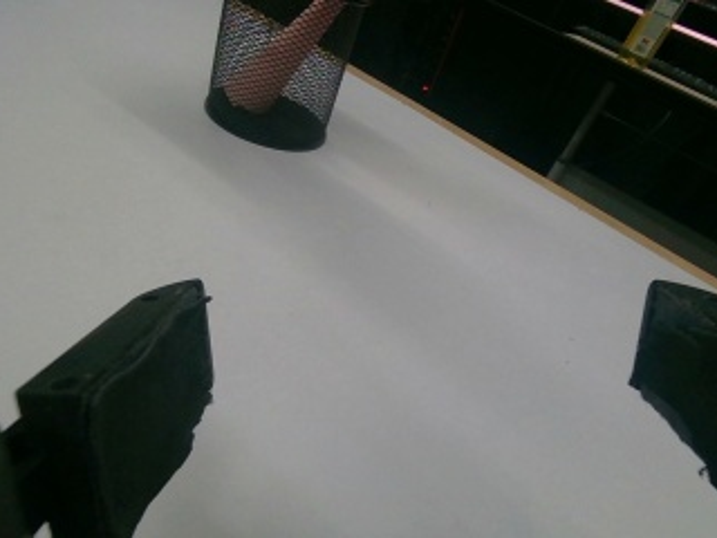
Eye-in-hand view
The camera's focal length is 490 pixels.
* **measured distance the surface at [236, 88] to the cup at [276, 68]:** 30mm
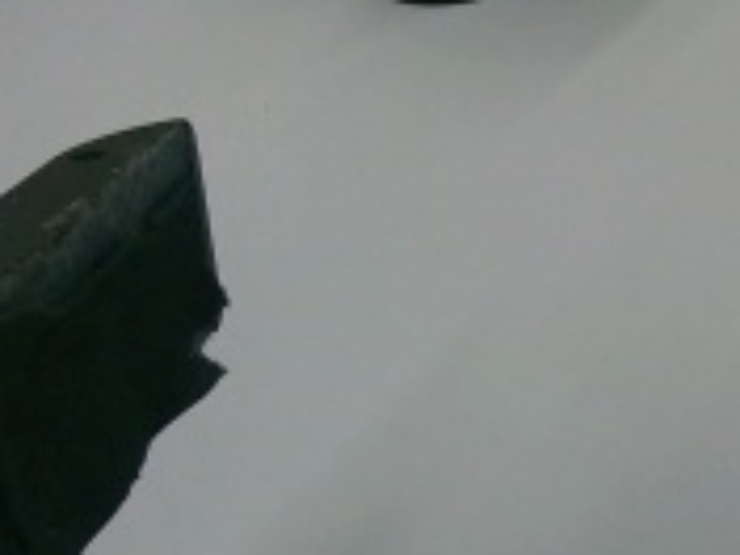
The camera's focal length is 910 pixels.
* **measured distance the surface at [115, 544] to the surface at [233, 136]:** 131mm
